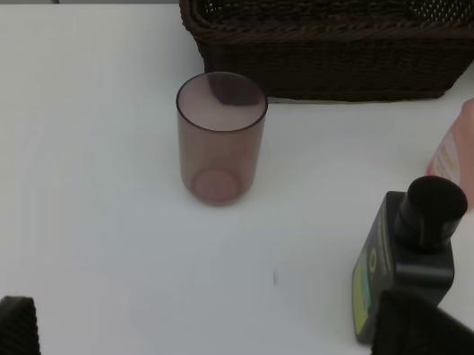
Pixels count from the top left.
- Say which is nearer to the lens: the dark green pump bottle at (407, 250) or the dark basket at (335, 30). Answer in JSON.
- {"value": "dark green pump bottle"}
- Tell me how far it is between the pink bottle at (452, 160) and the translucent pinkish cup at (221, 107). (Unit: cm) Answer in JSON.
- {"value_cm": 19.0}
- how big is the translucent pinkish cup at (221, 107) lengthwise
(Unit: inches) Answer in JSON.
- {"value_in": 4.3}
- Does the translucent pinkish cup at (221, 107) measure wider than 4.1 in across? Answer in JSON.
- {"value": false}
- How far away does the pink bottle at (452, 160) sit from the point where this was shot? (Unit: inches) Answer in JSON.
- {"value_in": 17.3}
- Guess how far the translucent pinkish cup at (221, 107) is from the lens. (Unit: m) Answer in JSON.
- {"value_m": 0.439}
